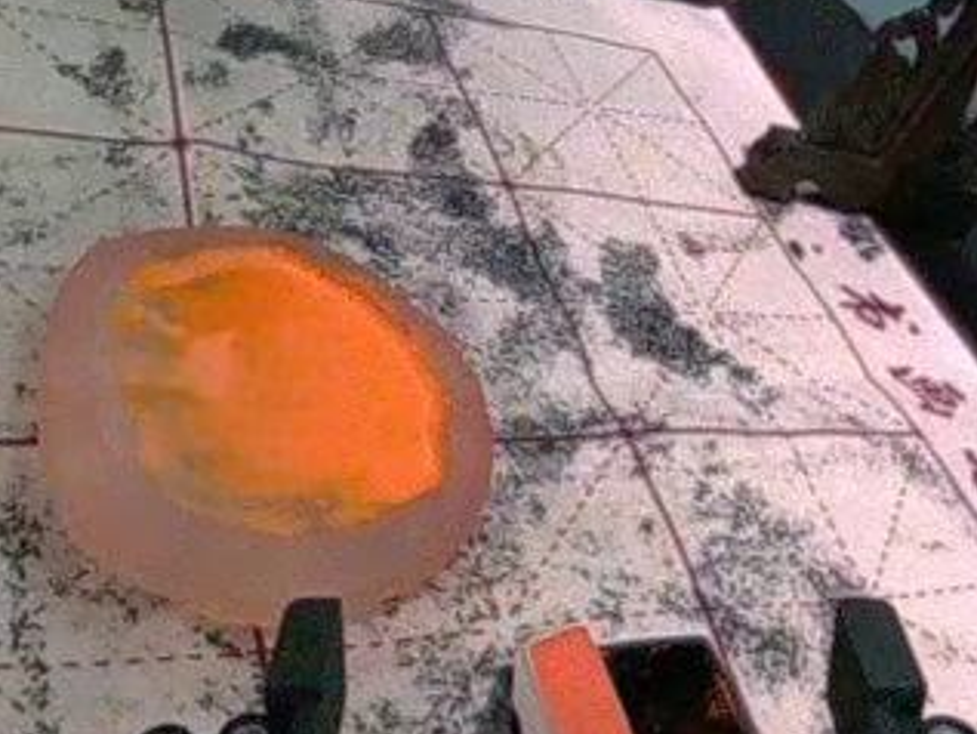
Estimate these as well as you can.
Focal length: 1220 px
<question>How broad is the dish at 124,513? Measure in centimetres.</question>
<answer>9.2 centimetres.</answer>
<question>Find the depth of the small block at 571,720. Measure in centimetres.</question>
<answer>15.2 centimetres.</answer>
